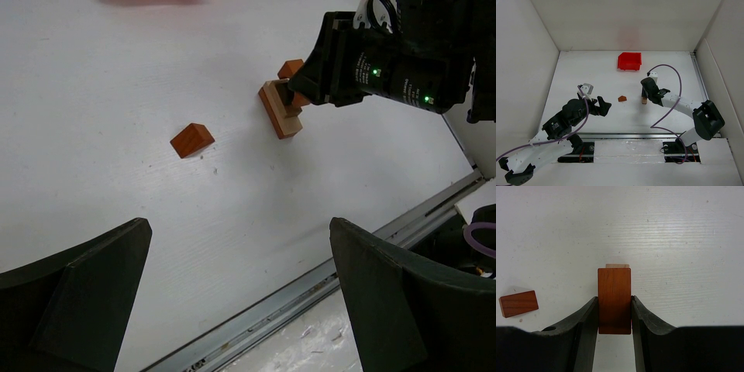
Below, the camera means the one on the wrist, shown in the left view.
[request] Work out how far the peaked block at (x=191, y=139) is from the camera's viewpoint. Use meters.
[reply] around 0.40 meters
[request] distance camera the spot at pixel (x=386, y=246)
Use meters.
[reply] around 0.10 meters
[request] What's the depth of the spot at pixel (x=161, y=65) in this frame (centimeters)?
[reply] around 44 centimeters
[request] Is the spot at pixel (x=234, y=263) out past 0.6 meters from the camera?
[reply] no
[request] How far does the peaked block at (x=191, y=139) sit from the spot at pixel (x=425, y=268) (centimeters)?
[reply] around 36 centimeters
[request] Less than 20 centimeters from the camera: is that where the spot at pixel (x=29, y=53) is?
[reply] no
